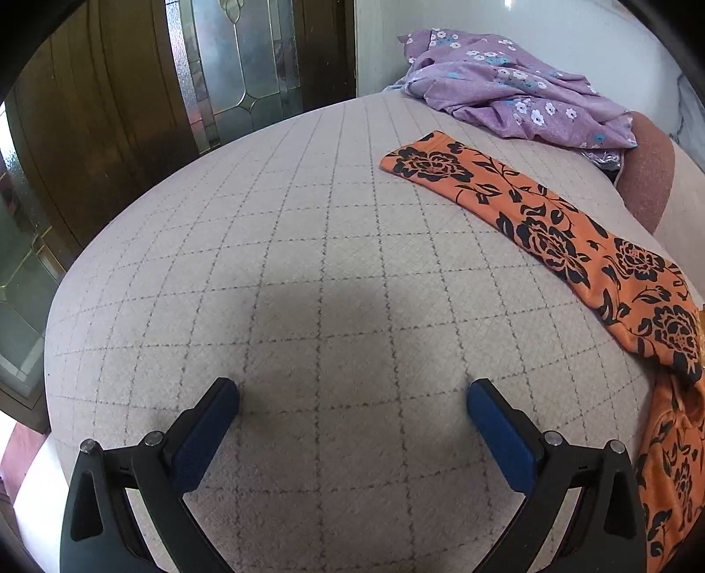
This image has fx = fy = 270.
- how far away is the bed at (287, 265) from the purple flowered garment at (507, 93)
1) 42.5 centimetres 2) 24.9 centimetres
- 1
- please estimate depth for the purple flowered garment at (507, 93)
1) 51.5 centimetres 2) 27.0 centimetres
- 2
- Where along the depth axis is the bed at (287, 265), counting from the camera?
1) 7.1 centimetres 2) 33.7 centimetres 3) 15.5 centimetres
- 3
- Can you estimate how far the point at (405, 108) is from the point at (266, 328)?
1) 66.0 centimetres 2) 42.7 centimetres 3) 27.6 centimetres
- 2
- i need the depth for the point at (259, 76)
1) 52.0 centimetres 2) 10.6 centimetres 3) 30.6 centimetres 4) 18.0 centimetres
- 1
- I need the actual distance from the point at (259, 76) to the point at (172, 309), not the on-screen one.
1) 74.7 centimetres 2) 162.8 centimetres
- 1
